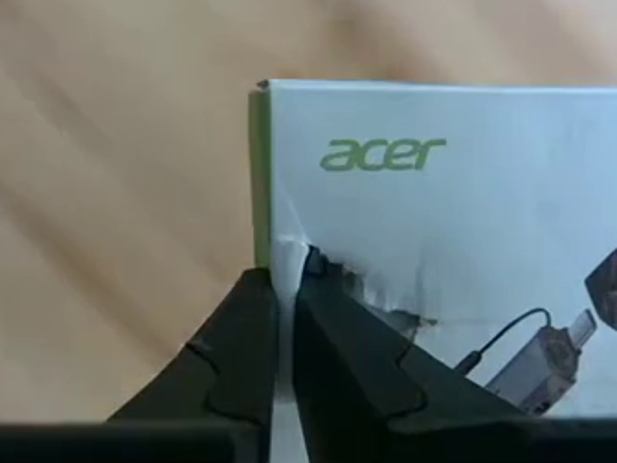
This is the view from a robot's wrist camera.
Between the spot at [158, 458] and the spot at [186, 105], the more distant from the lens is the spot at [186, 105].
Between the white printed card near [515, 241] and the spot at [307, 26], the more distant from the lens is the spot at [307, 26].
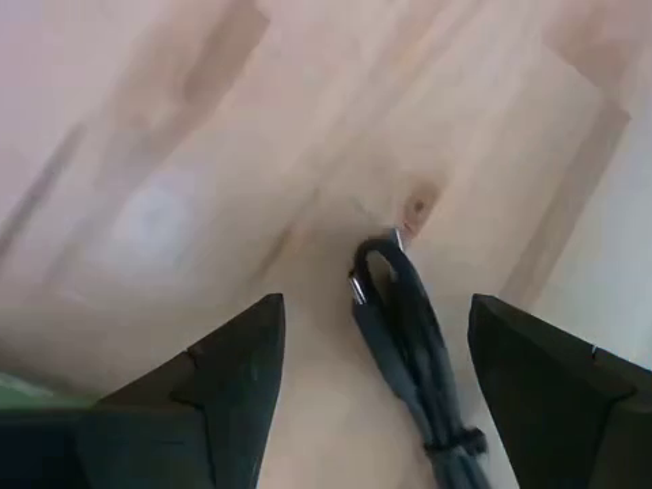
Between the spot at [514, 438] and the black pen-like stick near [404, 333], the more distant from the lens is the black pen-like stick near [404, 333].
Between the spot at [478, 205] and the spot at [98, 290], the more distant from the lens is the spot at [478, 205].
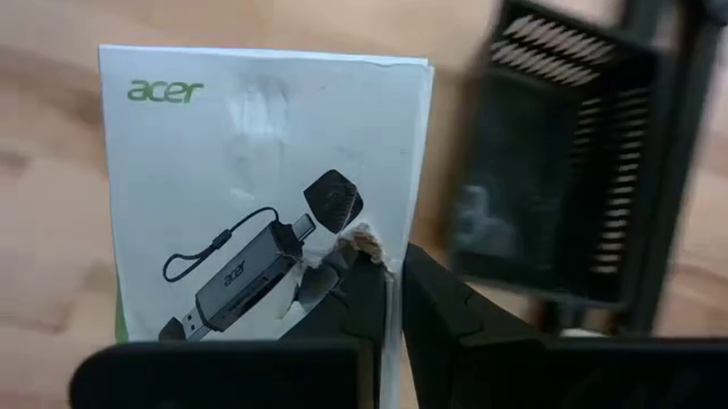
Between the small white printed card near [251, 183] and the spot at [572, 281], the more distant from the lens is the spot at [572, 281].
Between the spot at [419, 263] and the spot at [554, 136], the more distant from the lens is the spot at [554, 136].
